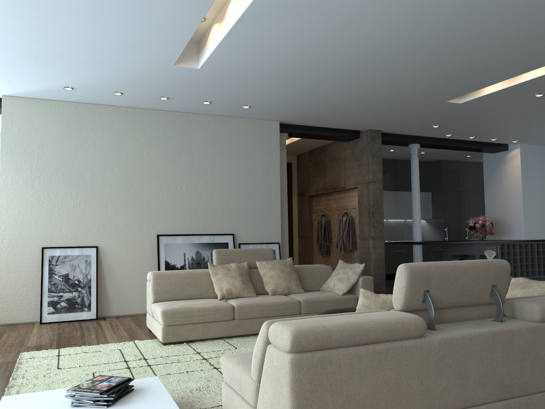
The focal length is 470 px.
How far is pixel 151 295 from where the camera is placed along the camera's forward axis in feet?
17.2

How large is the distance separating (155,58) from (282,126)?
3.47m

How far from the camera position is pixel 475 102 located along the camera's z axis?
6877 mm

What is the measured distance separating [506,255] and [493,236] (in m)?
0.95

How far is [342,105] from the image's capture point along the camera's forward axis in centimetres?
696

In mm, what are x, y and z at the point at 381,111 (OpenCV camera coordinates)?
(1687, -1440, 7316)

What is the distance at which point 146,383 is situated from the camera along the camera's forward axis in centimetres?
297

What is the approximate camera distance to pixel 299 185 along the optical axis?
36.3ft

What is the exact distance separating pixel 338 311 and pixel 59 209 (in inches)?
161

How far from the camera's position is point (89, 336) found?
5.28m

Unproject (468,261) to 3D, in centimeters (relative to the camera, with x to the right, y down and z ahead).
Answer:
(113, 33, 272)

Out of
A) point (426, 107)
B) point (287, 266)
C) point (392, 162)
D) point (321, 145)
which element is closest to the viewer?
point (287, 266)

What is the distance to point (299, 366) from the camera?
2040mm

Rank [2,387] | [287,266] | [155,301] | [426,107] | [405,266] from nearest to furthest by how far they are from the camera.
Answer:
[405,266] < [2,387] < [155,301] < [287,266] < [426,107]

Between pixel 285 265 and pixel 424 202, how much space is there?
7597 mm

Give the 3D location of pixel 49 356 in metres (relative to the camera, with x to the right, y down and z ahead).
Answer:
(-2.06, 1.40, 4.37)

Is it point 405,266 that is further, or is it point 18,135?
point 18,135

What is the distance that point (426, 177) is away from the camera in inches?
490

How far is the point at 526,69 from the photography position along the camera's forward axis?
5509 mm

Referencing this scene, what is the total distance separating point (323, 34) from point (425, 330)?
3.11 meters

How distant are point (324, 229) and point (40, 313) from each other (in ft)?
18.8

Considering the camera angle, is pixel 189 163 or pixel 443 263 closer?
pixel 443 263

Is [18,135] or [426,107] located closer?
[18,135]
